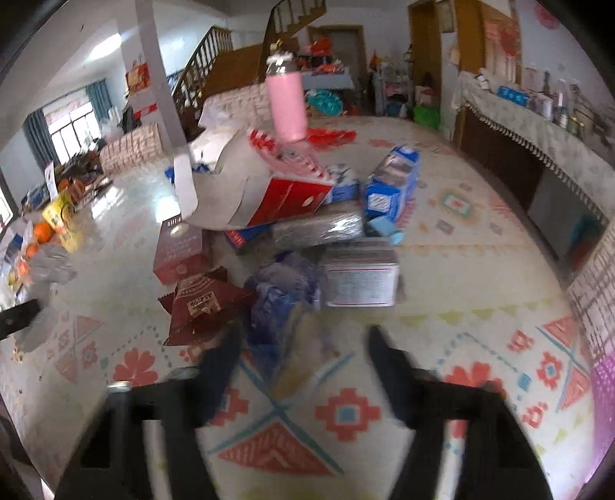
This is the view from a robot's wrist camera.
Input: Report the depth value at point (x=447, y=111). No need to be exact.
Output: 197 cm.
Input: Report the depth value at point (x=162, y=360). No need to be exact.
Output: 15 cm.
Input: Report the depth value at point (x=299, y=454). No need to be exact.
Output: 10 cm.
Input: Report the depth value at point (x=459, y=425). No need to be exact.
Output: 10 cm.
